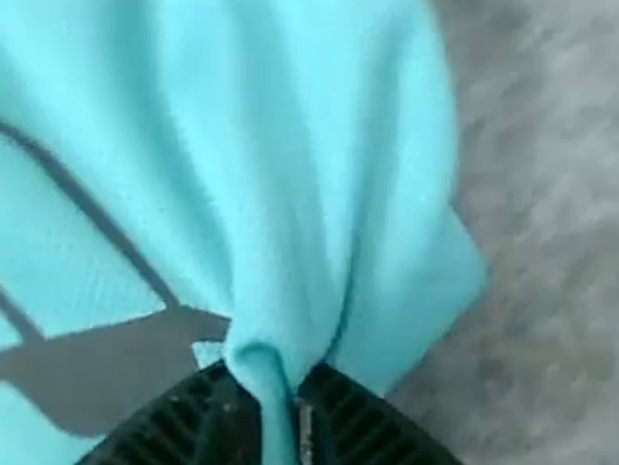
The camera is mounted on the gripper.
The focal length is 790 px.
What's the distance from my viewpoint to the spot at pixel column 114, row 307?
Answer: 0.154 m
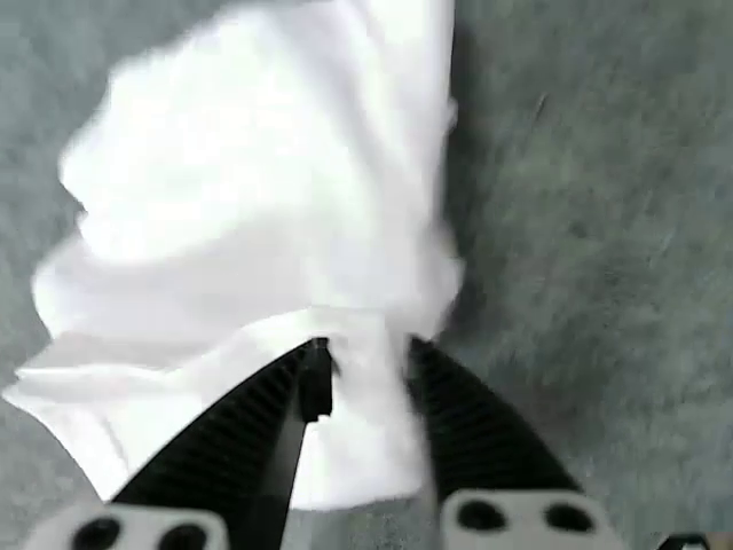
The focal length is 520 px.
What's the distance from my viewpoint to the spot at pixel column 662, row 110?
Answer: 0.209 m
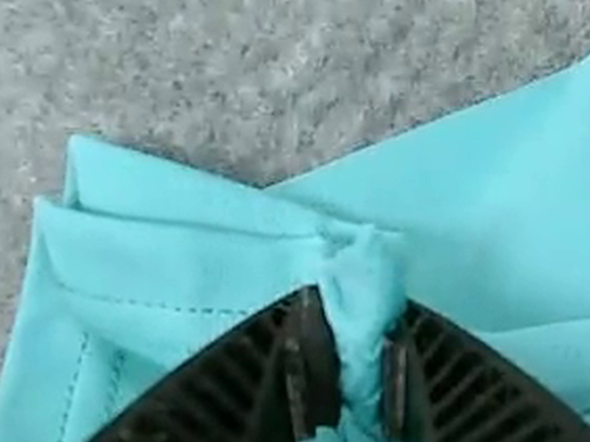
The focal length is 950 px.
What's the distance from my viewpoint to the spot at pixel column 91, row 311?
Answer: 0.158 m
